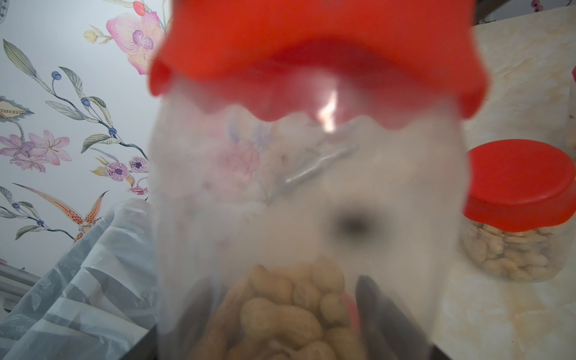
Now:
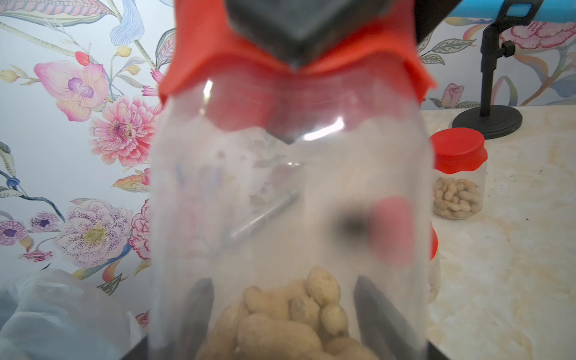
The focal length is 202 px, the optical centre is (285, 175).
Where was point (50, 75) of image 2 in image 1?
[118, 30]
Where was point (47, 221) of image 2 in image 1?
[140, 164]
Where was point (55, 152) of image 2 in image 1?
[134, 104]
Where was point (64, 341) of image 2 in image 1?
[142, 253]
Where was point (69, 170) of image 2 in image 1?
[147, 120]
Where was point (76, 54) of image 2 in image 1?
[134, 4]
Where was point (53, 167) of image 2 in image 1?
[135, 118]
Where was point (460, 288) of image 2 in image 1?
out of view
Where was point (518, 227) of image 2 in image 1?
out of view
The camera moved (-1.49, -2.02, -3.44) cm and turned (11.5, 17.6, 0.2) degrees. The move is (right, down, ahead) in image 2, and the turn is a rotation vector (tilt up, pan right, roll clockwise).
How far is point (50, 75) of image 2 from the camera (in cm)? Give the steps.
In image 1: (118, 30)
Lens distortion: small, but non-square pixels can throw off triangulation
Depth ≈ 31.5 cm
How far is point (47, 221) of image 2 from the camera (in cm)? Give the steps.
In image 1: (140, 164)
Lens distortion: small
With the camera's turn undone = (140, 164) rotated by (-11.5, -17.6, -0.2) degrees = (11, 209)
Disparity in x = 11 - 47 = -36 px
Pixels from centre = 11 - 285 = -274 px
Depth = (focal length * move right - pixels from centre * move ahead) / disparity = (202 * (-1.49) - (-274) * (-3.44)) / (-36) = (-300.98 - 942.56) / (-36) = -1243.54 / (-36) = 34.5 cm
